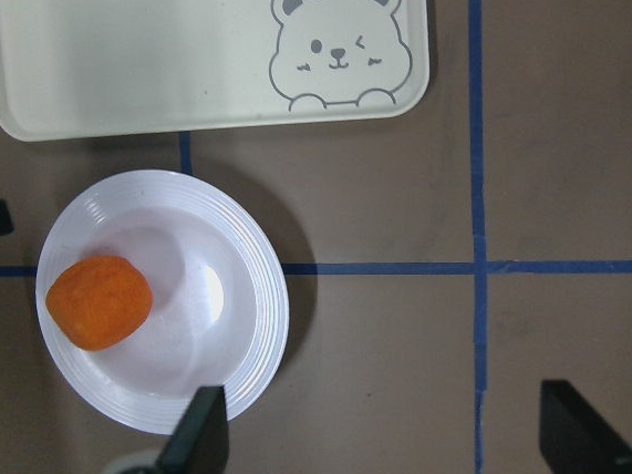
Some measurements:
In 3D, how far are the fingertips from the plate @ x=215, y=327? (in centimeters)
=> 31.7
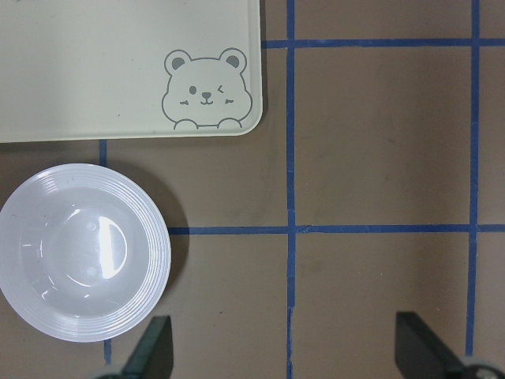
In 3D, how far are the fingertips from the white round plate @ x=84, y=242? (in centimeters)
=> 39.7
